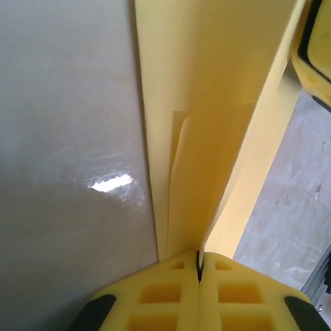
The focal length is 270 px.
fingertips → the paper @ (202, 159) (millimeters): 42
